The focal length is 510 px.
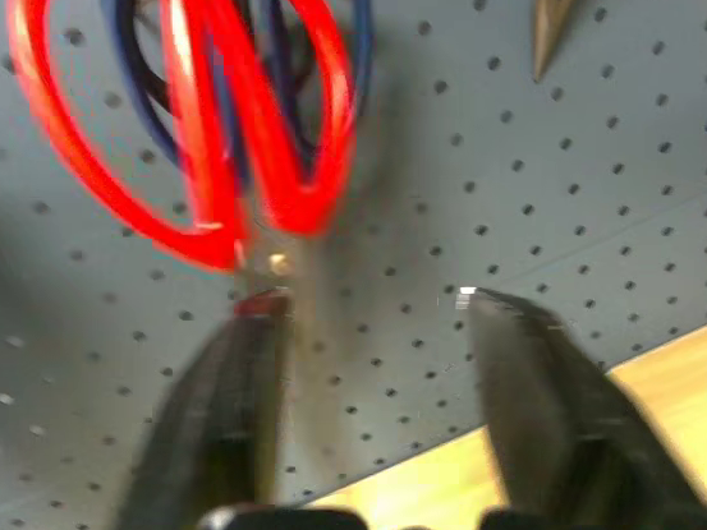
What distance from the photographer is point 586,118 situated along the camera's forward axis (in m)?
0.234

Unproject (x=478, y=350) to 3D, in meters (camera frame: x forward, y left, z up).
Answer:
(0.106, -0.026, -0.018)

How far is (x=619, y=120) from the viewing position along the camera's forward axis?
23.8cm

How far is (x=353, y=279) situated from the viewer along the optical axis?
25.3cm

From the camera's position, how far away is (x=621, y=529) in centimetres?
6.9

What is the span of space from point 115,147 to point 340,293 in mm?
122

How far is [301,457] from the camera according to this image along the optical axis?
0.307 meters

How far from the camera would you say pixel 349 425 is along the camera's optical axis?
0.301m

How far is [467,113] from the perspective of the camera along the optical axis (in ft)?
0.727

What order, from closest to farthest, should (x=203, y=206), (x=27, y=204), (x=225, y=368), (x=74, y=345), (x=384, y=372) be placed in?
1. (x=225, y=368)
2. (x=203, y=206)
3. (x=27, y=204)
4. (x=74, y=345)
5. (x=384, y=372)

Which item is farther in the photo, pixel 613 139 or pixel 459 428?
pixel 459 428

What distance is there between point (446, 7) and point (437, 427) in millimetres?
233

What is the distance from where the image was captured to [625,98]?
234mm

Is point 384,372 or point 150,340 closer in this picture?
point 150,340

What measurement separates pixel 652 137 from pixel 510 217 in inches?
3.03

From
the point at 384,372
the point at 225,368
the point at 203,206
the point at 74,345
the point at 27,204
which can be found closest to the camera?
the point at 225,368

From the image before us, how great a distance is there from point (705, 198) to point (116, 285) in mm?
301

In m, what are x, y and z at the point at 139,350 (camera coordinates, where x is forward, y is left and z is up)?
(0.249, 0.107, -0.043)

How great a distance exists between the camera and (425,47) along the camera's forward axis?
20.5 centimetres

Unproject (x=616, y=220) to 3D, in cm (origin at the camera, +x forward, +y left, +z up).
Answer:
(26.6, -13.6, 2.3)

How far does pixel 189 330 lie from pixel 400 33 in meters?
0.167

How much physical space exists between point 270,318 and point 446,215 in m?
0.170

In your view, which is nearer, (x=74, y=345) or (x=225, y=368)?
(x=225, y=368)
